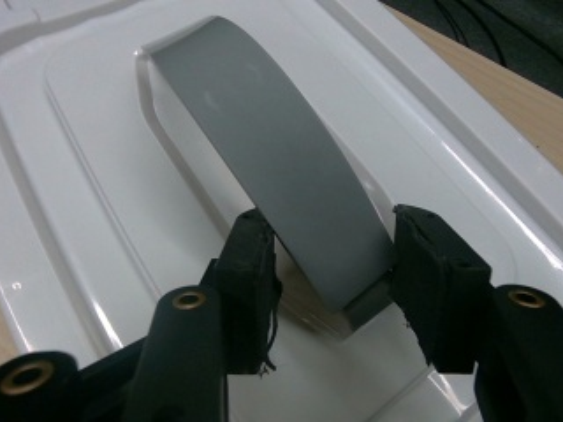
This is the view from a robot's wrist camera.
Distance from camera: which is greater, the glossy white lid seen at (62,176) or point (463,25)?
point (463,25)
In terms of distance to the camera, which is greater: point (519,37) or point (551,178)?
point (519,37)
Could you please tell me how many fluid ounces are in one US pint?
16 fluid ounces
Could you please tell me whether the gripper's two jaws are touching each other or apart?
Apart
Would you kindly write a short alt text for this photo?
Black gripper jaws around a grey handle on a white panel
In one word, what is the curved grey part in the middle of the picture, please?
Handle
